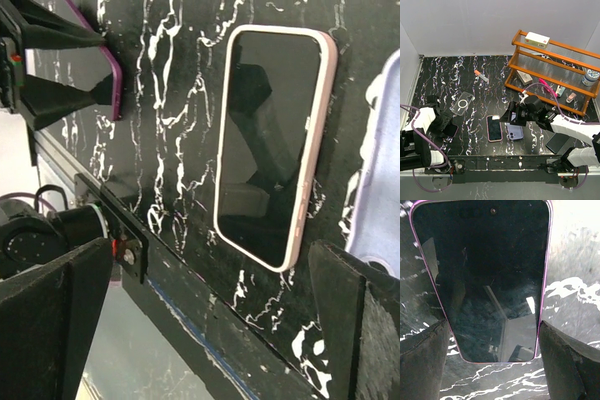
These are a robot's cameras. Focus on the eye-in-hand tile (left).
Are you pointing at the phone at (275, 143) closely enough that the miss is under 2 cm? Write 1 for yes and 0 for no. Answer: 0
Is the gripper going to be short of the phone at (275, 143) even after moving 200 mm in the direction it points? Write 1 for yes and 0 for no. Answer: 0
